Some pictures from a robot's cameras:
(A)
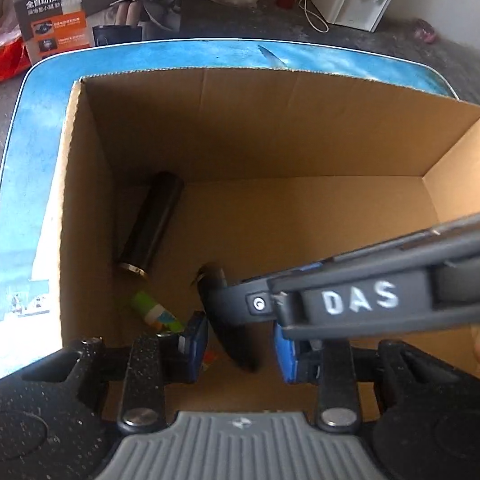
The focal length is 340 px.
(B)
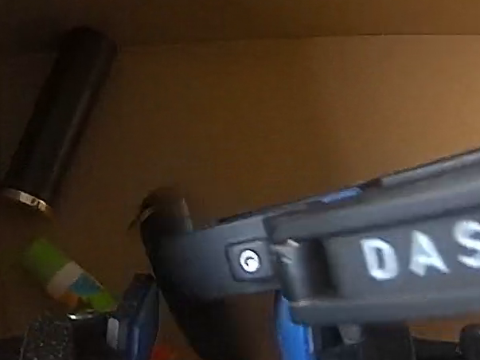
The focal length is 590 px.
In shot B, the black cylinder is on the left.
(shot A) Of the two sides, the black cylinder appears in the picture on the left.
